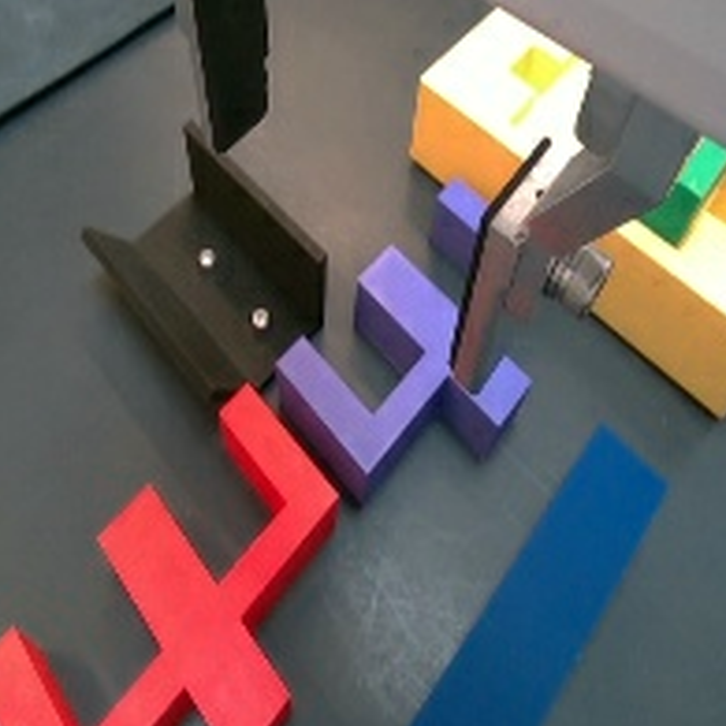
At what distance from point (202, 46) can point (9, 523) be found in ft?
0.79

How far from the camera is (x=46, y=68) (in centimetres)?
42.4

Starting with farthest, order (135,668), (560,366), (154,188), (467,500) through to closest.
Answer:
(154,188) > (560,366) > (467,500) > (135,668)

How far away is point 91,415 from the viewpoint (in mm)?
319

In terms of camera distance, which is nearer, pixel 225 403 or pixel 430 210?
pixel 225 403

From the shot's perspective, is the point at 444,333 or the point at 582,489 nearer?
the point at 582,489

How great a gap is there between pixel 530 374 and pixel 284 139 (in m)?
0.21

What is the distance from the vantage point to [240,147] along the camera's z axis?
418mm

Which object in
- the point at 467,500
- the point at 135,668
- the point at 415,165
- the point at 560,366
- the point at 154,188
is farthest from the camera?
the point at 415,165

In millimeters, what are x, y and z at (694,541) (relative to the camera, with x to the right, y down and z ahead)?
(172, 70, 319)

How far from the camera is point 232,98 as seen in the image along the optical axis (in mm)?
158

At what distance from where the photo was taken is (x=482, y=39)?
15.78 inches

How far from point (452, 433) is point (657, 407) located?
0.401 ft

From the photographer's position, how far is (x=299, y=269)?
1.083 ft

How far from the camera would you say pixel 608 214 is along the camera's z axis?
0.336 ft

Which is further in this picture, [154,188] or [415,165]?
[415,165]

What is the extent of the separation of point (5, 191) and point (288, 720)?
327mm

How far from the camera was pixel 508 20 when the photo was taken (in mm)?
413

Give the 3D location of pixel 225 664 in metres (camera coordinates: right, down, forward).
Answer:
(-0.059, 0.096, 0.244)

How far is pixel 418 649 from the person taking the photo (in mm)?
283

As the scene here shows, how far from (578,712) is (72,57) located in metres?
0.47

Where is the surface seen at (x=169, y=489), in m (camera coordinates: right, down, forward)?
(-0.104, 0.051, 0.305)

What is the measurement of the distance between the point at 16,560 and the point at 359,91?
33.9cm
